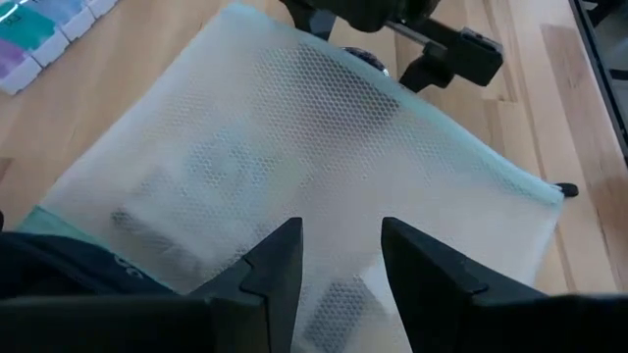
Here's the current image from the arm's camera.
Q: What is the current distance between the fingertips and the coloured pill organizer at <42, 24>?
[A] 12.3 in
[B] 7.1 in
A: A
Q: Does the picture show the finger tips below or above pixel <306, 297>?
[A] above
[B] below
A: A
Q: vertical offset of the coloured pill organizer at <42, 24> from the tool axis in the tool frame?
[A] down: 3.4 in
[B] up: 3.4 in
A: B
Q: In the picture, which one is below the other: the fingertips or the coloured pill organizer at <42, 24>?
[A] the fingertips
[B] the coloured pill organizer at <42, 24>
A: A
